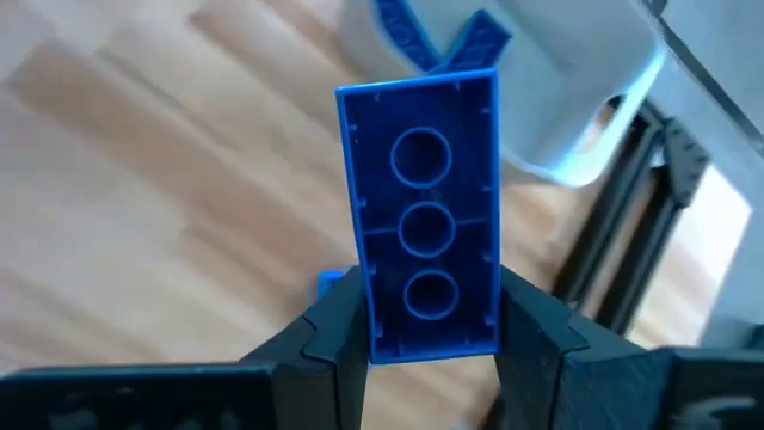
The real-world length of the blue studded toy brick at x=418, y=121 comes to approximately 6 centimeters.
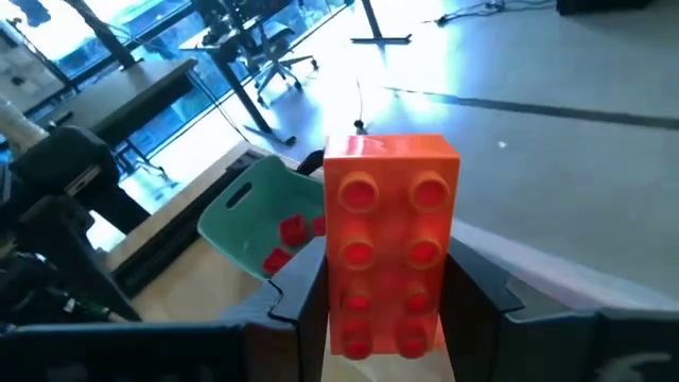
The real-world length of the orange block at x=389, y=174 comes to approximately 6 centimeters.
